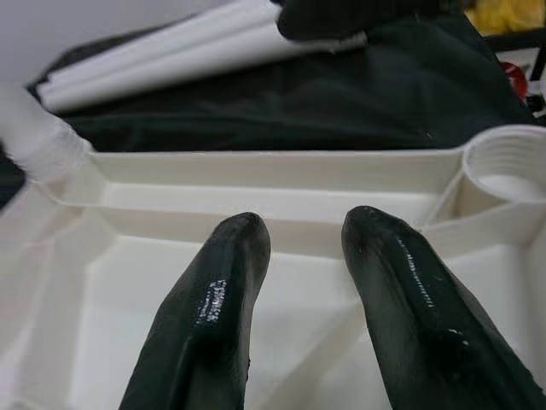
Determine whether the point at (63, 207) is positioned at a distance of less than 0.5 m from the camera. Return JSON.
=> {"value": true}
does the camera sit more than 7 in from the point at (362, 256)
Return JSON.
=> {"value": false}
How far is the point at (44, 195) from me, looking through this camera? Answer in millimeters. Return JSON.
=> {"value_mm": 253}
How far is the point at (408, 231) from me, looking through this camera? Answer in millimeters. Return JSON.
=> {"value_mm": 77}
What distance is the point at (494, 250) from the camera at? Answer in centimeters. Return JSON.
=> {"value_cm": 16.5}
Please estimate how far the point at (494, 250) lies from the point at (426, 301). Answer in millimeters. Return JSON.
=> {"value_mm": 130}
